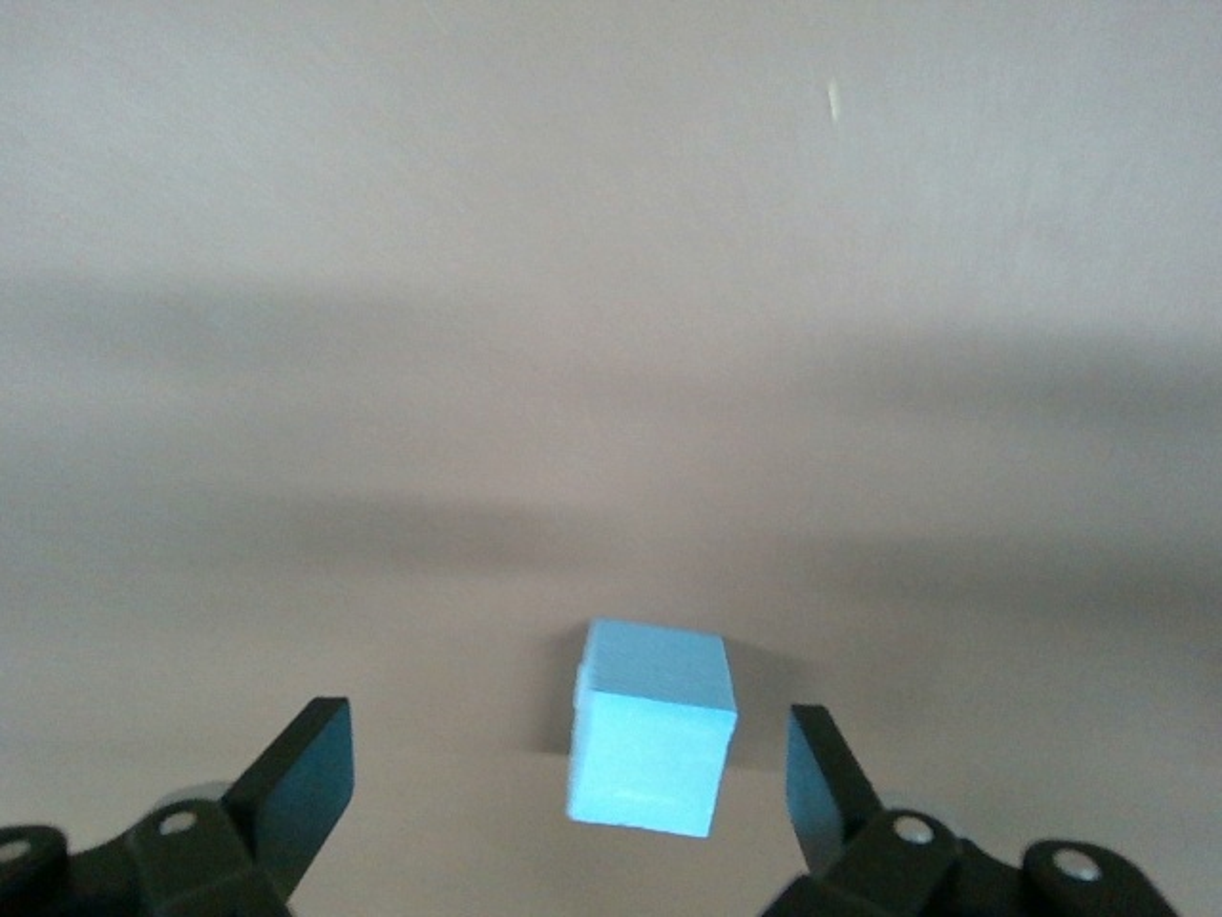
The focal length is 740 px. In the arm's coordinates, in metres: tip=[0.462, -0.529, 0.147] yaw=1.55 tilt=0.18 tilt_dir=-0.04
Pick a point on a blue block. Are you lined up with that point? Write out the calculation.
Blue block: pixel (653, 751)
Spot straight below the gripper: (592, 525)
Gap right in the image ≈ 0.022 m
Gap up in the image ≈ -0.071 m
Image right, in the arm's axes = (cos(yaw), sin(yaw)) = (cos(1.55), sin(1.55)) = (0.021, 1.000)
Image up, in the arm's axes = (-sin(yaw), cos(yaw)) = (-1.000, 0.021)
Move = gap right × image right + gap up × image up = 0.022 × (0.021, 1.000) + (-0.071) × (-1.000, 0.021) = (0.071, 0.021) m
Target = tip + move = (0.462, -0.529) + (0.071, 0.021) = (0.533, -0.508) m
Length of the move = √(0.071² + 0.021²) = 0.074 m
Lined up (within 0.02 m)? 0.074 ≥ 0.02, so no
